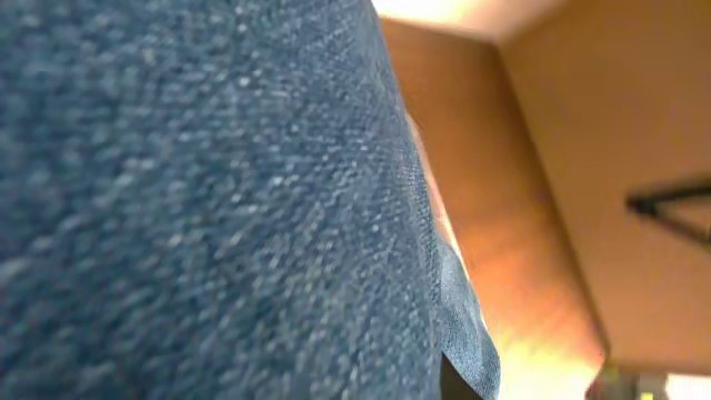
Query: Looking at this photo, what's the depth of the spot at pixel (581, 306)?
Result: 79.2 centimetres.
Query: camera to the spot at pixel (668, 146) distance pls
Result: 69.4 centimetres.
Query: Say how far the spot at pixel (638, 128) is from the spot at pixel (630, 149).
Result: 4.4 centimetres.
